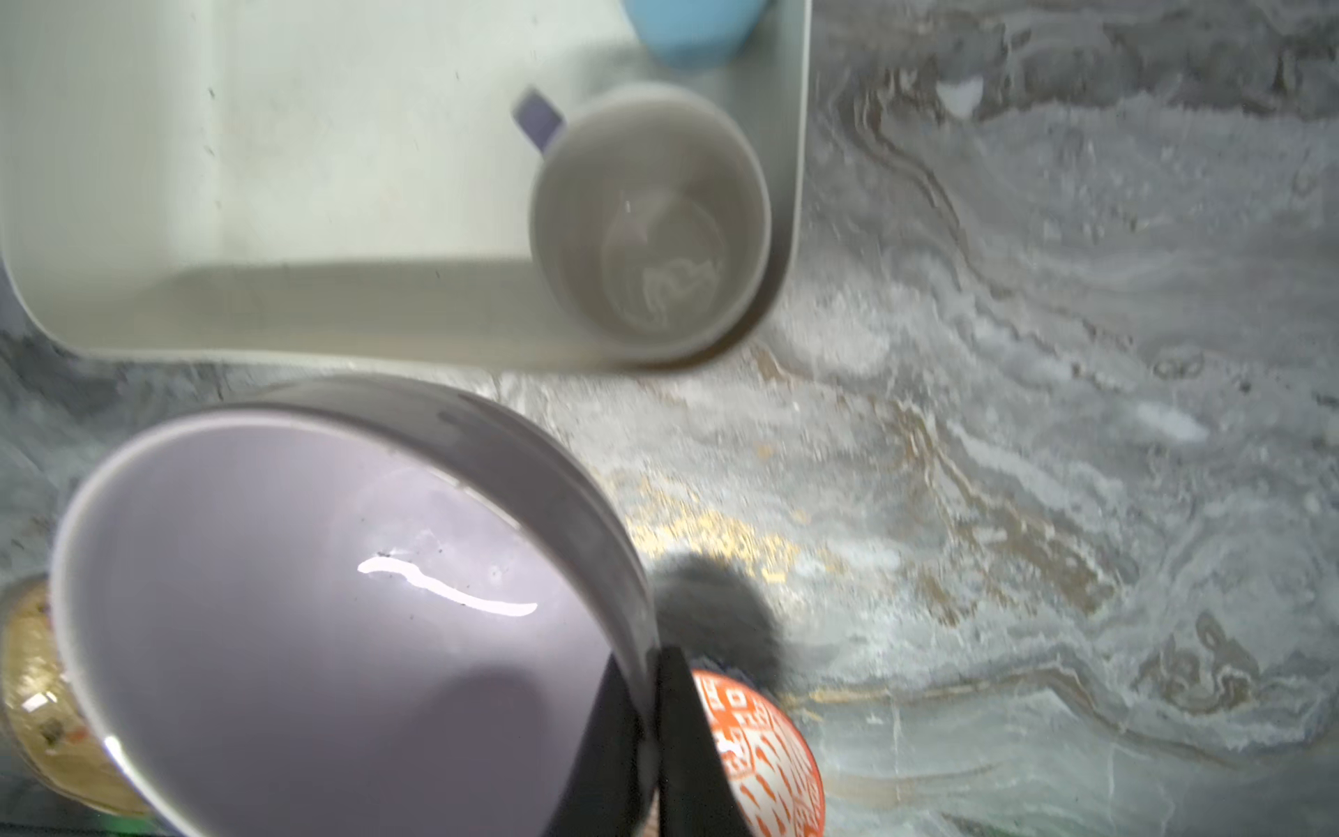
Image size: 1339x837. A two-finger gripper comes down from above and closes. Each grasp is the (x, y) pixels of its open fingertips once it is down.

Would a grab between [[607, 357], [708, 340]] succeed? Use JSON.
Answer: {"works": false, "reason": "finger_hits_object"}

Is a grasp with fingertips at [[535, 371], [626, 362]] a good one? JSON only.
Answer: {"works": false, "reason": "finger_hits_object"}

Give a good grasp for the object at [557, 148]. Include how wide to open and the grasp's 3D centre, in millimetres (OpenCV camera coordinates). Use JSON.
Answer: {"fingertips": [[524, 276], [618, 272]], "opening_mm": 41, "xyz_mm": [-32, -53, 199]}

